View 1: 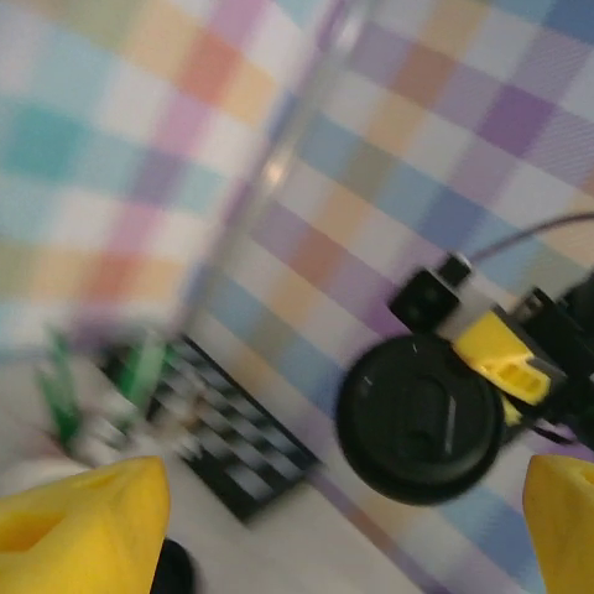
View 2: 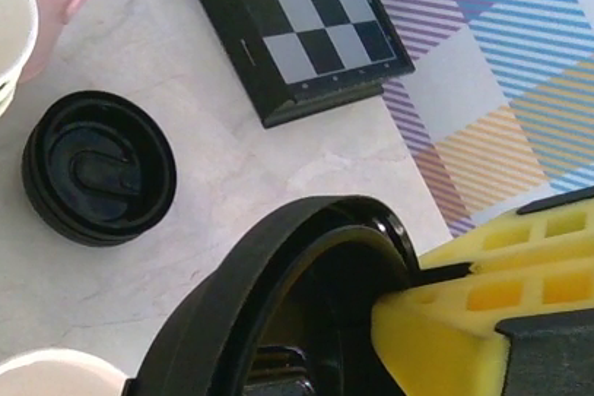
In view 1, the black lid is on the right.
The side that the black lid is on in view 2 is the left.
